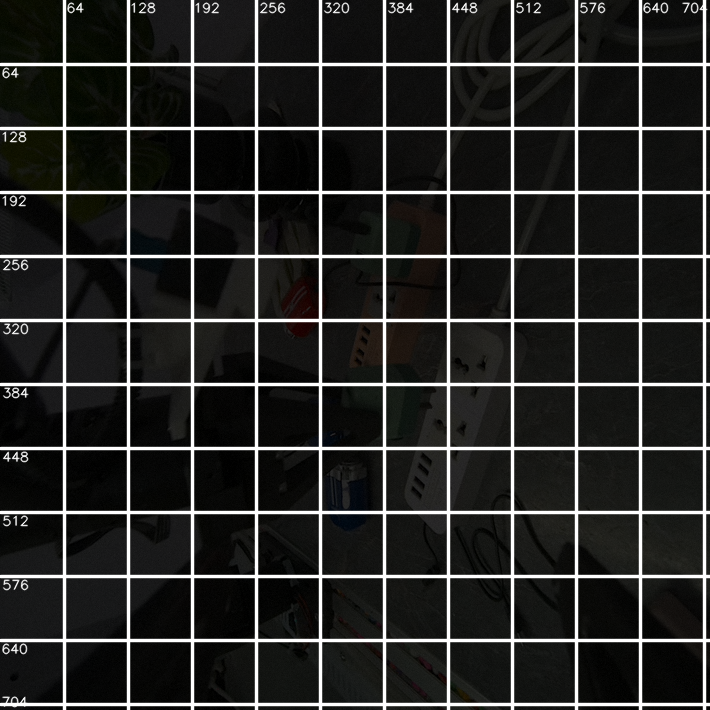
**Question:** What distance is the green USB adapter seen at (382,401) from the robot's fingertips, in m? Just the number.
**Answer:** 0.140

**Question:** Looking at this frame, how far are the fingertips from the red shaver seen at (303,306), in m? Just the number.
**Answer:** 0.393

